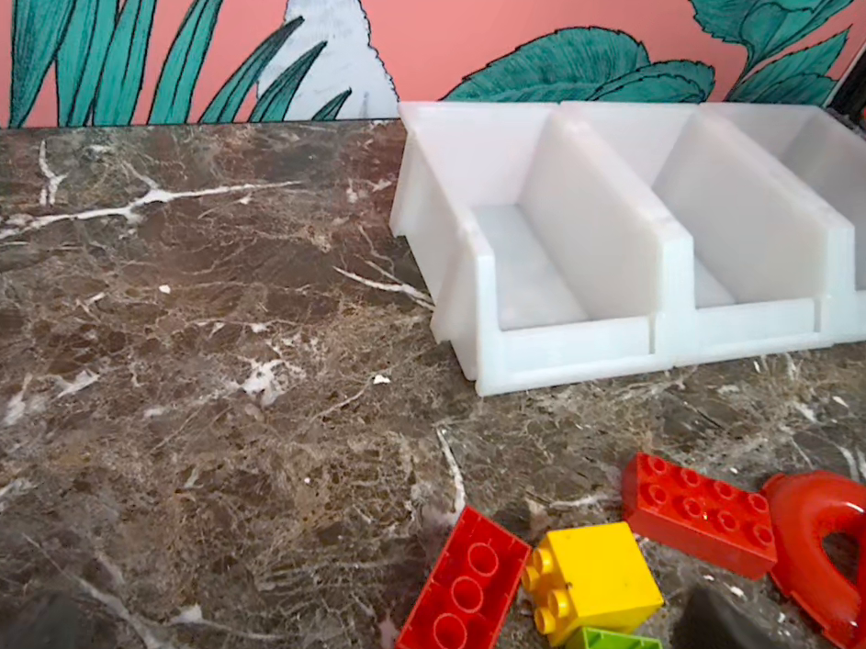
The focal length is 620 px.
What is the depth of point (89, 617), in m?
0.239
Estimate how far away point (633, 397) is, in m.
0.359
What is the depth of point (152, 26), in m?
0.467
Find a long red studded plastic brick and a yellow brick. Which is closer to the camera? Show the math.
Long red studded plastic brick: at (690, 511), depth ≈ 29.5 cm
Yellow brick: at (585, 576), depth ≈ 25.1 cm
Compare the depths: 25.1 < 29.5
Answer: yellow brick
